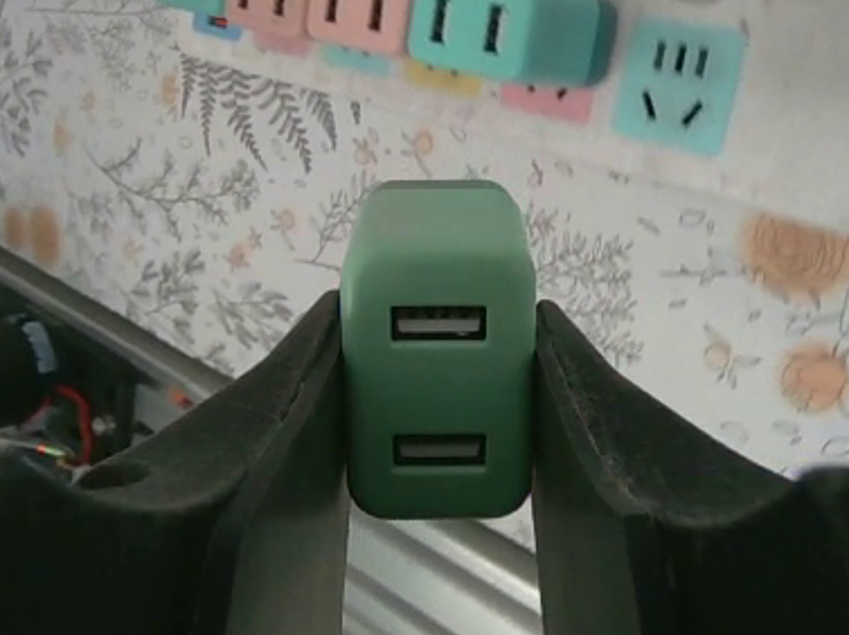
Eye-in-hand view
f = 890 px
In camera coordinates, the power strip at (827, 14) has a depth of 21.9 centimeters.
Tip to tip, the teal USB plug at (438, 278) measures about 4.9 centimeters.
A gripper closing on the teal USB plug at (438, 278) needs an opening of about 2.5 centimeters.
